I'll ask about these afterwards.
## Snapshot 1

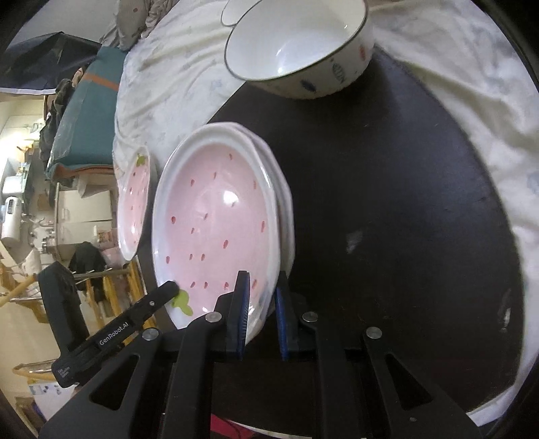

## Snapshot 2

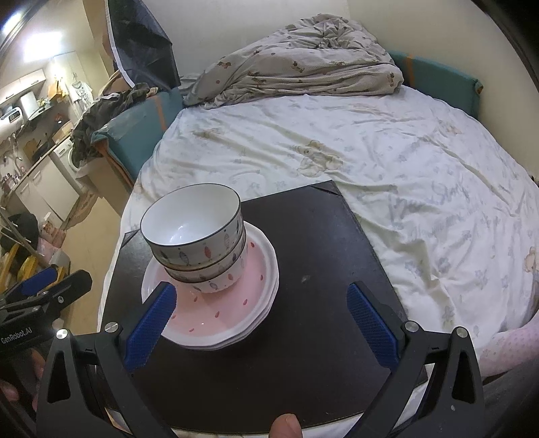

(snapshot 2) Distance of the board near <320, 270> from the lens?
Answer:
About 278 mm.
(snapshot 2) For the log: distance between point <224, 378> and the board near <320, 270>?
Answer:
About 196 mm.
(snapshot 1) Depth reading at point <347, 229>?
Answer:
About 132 mm.
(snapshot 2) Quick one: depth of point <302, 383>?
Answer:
About 182 mm.
